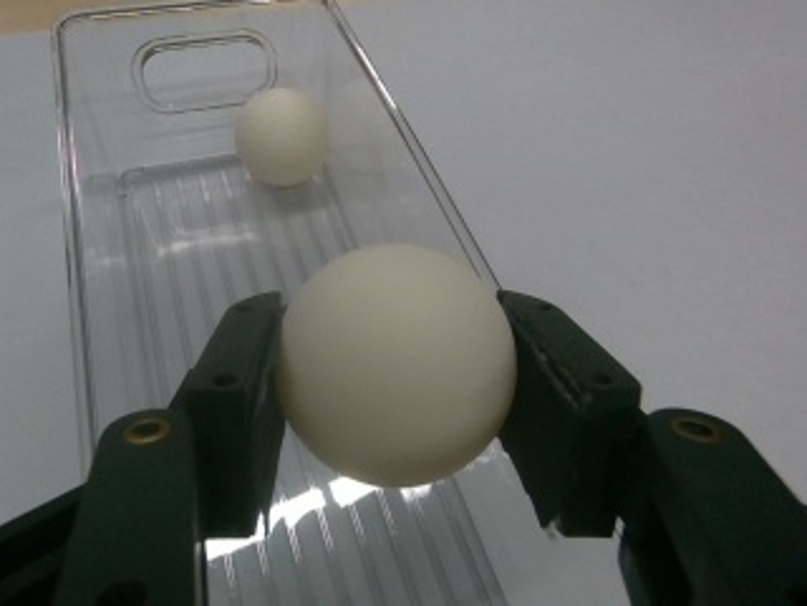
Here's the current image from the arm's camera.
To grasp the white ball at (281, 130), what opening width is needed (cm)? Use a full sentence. The white ball at (281, 130) is roughly 3.7 centimetres across.
